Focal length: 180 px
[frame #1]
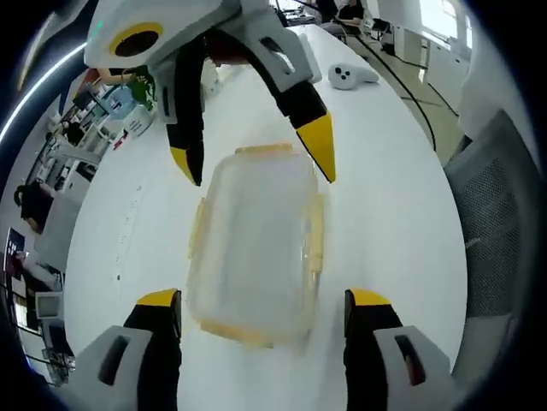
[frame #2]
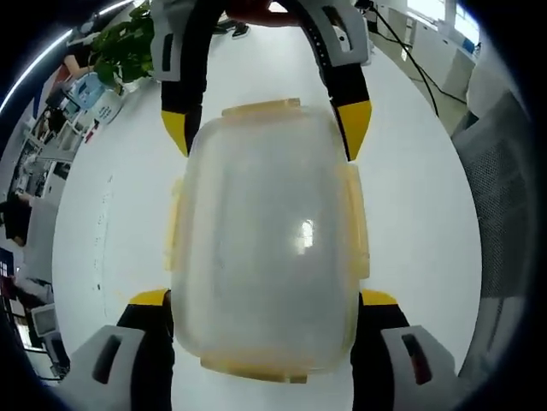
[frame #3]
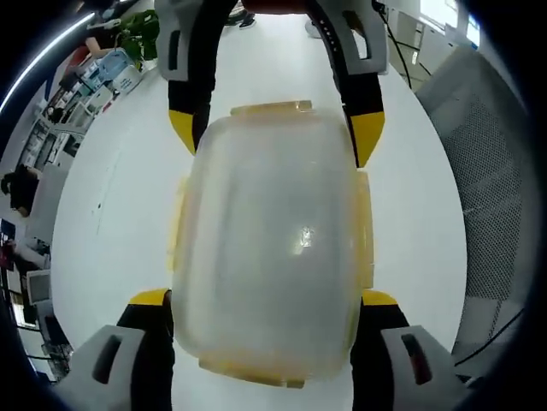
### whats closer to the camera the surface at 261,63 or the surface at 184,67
the surface at 184,67

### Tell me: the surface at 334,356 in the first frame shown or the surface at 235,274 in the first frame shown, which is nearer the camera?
the surface at 334,356 in the first frame shown

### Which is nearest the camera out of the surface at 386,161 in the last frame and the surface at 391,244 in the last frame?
the surface at 391,244 in the last frame

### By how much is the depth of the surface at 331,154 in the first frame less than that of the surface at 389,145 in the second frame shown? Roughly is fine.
7 centimetres

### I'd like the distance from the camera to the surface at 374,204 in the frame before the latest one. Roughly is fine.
about 15 centimetres

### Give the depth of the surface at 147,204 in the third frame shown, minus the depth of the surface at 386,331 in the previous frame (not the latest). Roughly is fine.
16 centimetres

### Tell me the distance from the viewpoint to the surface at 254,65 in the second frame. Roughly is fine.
about 27 centimetres

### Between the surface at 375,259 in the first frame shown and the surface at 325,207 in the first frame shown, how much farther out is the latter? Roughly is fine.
about 4 centimetres

